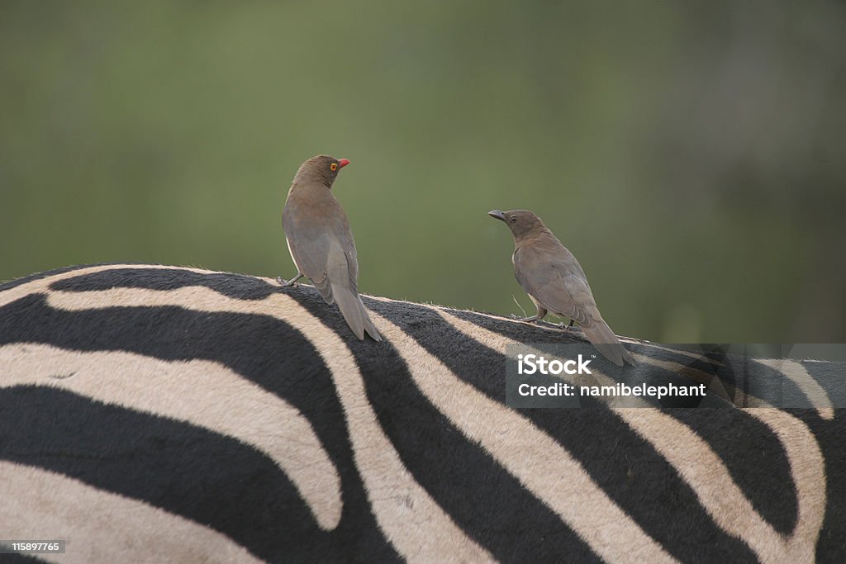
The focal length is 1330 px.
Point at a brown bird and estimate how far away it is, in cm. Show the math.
Location: (324, 241)
Edges: (304, 163), (356, 336)
Size in the image = √((356 - 304)² + (336 - 163)²) = 181 px
True size ≈ 16.8 cm
Depth = focal length × true size / size in the image = 1330 × 16.8 / 181 = 123.4 cm
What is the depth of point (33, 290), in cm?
108.7
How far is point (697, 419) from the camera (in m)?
1.09
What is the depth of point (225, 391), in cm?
102.6
